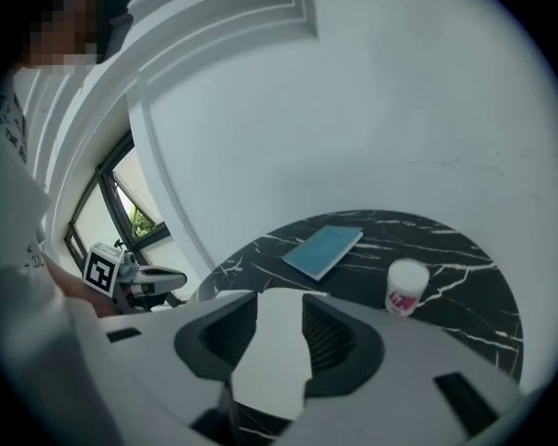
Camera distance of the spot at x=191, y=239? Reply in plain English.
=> The spot at x=191, y=239 sits 66.2 cm from the camera.
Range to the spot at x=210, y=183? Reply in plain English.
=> From where the picture was taken, the spot at x=210, y=183 is about 60.8 cm away.
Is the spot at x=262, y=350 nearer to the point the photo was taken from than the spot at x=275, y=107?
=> Yes.
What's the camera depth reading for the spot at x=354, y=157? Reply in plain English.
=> The distance between the lens and the spot at x=354, y=157 is 57.1 cm.
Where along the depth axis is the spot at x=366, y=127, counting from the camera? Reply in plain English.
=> The picture puts the spot at x=366, y=127 at a depth of 48.0 cm.
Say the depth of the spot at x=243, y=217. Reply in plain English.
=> The picture puts the spot at x=243, y=217 at a depth of 66.8 cm.
